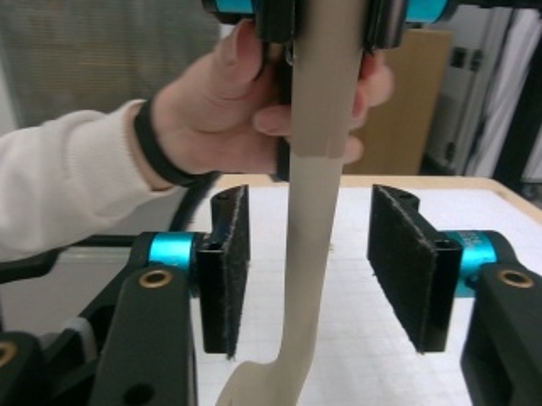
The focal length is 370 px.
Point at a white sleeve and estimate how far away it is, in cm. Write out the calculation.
Position in the image: (19, 192)
Edge pixels: (16, 133), (42, 250)
Apparent size = sqrt((42 - 16)^2 + (250 - 133)^2) = 120 px
Physical size: about 8.7 cm
Depth = focal length * physical size / apparent size = 370 * 8.7 / 120 = 26.8 cm
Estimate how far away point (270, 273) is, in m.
0.410
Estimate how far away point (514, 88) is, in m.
1.302
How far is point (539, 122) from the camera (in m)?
1.283
